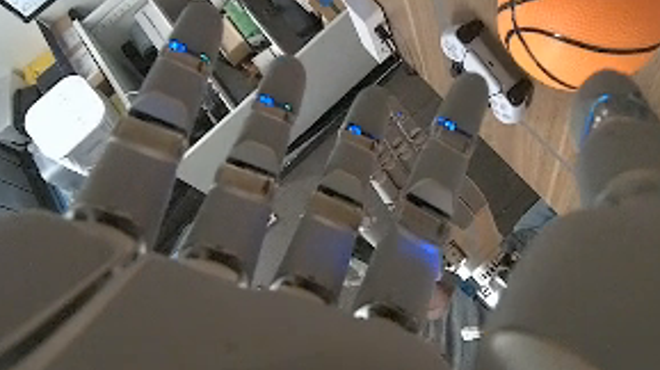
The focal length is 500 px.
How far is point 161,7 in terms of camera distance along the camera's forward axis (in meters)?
2.405

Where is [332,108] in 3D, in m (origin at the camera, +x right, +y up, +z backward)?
(0.022, 0.328, -2.339)

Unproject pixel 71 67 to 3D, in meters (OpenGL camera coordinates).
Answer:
(-1.106, 0.477, -2.345)

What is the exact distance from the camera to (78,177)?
2.346m

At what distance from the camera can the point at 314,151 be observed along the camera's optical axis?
7.534 ft

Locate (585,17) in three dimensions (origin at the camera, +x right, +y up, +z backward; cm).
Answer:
(15.4, 9.3, -28.7)

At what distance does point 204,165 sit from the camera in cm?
211.6

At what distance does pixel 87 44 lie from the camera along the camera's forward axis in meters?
2.305

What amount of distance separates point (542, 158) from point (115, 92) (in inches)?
76.73

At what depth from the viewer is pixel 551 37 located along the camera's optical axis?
30.5cm

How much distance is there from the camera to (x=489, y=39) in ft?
2.060

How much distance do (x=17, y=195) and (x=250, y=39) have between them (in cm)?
138.8

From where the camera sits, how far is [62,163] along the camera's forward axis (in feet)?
6.917

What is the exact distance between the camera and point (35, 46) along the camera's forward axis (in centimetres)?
248.9
